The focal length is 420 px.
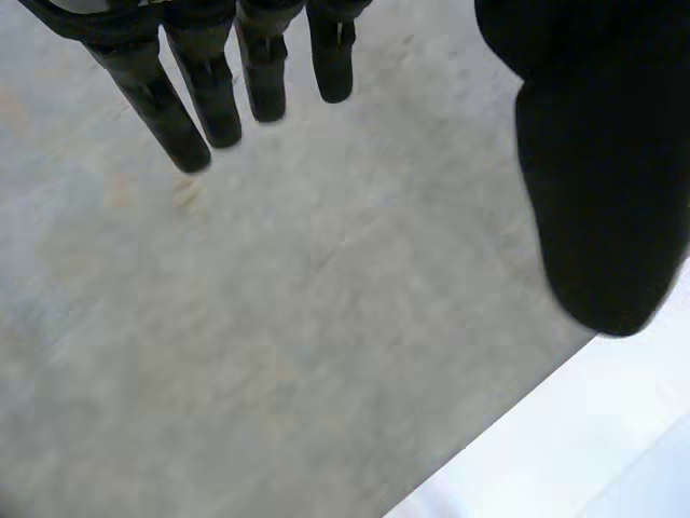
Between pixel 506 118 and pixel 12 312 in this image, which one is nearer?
pixel 12 312

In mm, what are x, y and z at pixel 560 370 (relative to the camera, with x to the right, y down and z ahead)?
(254, 128, 500)

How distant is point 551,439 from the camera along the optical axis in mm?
489

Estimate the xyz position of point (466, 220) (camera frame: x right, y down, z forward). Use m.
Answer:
(0.144, -0.050, 0.508)

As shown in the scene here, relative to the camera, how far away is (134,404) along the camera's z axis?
17.14 inches

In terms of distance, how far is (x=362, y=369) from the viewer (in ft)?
1.55

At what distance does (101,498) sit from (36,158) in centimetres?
36.0

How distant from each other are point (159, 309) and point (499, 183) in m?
0.42

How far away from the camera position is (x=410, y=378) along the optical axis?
1.575 ft

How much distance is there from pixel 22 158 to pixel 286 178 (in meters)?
0.28

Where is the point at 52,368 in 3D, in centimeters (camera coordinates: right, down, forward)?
(-30.0, 10.8, 42.9)

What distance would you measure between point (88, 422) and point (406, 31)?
56.5 centimetres

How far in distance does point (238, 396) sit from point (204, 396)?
3.6 centimetres

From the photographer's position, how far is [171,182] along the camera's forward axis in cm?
46.3

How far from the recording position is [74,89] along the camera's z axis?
1.500 feet

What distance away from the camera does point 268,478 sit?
17.62 inches

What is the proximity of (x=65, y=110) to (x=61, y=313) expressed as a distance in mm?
219

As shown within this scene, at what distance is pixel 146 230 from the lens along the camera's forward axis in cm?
45.4

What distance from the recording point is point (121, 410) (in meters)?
0.43
